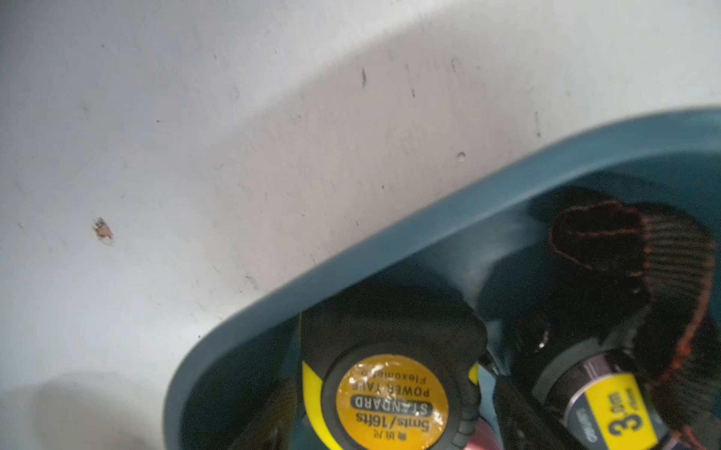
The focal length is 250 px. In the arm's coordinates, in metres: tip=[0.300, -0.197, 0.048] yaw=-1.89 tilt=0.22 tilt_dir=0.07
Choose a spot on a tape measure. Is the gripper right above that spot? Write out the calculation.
Tape measure: at (391, 398)
Going straight down, the gripper lands at: (376, 378)
Error right in the image ≈ 0.007 m
Error up in the image ≈ 0.005 m, after correcting for the viewing angle (in raw pixels, the point is below the landing spot)
Image right, in the arm's axes = (cos(yaw), sin(yaw)) = (cos(-1.89), sin(-1.89)) = (-0.314, -0.949)
Image up, in the arm's axes = (-sin(yaw), cos(yaw)) = (0.949, -0.314)
Move = error right · image right + error up · image up = 0.007 · (-0.314, -0.949) + 0.005 · (0.949, -0.314) = (0.003, -0.008) m
New position = tip + move = (0.300, -0.197) + (0.003, -0.008) = (0.303, -0.205) m
Distance to move = √(0.003² + (-0.008)²) = 0.009 m
Lined up (within 0.02 m)? 0.009 < 0.02, so yes
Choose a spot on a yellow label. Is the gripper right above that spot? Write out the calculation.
Yellow label: at (620, 413)
Going straight down, the gripper lands at: (376, 378)
Error right in the image ≈ 0.083 m
Error up in the image ≈ -0.003 m
Image right, in the arm's axes = (cos(yaw), sin(yaw)) = (cos(-1.89), sin(-1.89)) = (-0.314, -0.949)
Image up, in the arm's axes = (-sin(yaw), cos(yaw)) = (0.949, -0.314)
Move = error right · image right + error up · image up = 0.083 · (-0.314, -0.949) + (-0.003) · (0.949, -0.314) = (-0.029, -0.078) m
New position = tip + move = (0.300, -0.197) + (-0.029, -0.078) = (0.271, -0.275) m
Distance to move = √((-0.029)² + (-0.078)²) = 0.083 m
Lined up (within 0.02 m)? 0.083 ≥ 0.02, so no
